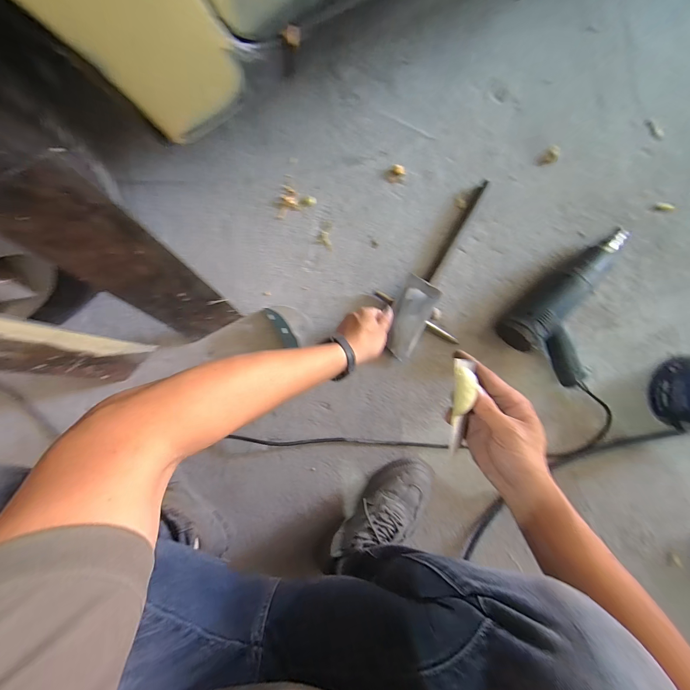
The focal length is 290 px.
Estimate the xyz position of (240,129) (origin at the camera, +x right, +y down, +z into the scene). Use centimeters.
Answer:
(-18.0, -37.1, 50.4)

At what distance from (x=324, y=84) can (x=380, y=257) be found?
31.2 cm

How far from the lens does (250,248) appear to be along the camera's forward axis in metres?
0.53

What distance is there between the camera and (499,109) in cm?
51.8

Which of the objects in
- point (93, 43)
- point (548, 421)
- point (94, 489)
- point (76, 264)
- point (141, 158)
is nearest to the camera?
point (94, 489)

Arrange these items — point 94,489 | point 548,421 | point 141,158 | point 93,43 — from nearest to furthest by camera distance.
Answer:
point 94,489 → point 93,43 → point 141,158 → point 548,421

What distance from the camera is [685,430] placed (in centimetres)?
58.0

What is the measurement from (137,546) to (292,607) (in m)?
0.27

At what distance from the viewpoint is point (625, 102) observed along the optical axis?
1.674 feet

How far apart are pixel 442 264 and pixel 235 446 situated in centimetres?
50.4

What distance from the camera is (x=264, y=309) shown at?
525mm

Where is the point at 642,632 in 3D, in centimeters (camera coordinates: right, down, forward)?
(27.7, 26.7, 27.2)

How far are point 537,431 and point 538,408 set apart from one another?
373 millimetres

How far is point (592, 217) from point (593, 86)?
0.770 ft

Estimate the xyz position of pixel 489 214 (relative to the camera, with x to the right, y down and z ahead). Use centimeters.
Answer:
(26.8, -24.1, 54.2)

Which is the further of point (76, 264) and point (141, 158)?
point (141, 158)

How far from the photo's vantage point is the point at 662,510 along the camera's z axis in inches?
23.56

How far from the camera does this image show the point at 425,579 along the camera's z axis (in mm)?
276

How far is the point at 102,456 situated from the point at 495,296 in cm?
58.6

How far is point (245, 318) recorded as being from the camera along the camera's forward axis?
525 mm

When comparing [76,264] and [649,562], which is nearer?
[76,264]

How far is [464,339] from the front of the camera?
0.55 metres
